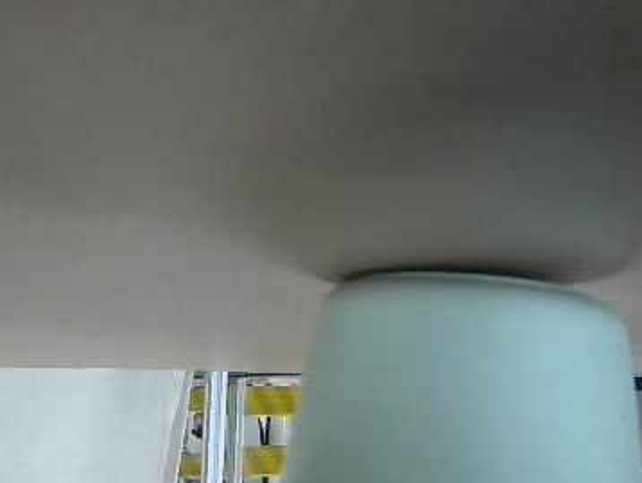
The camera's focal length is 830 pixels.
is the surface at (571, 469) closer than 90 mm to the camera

No.

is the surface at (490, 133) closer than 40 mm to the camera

No.

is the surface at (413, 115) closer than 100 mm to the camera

Yes.

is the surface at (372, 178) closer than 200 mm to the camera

Yes.

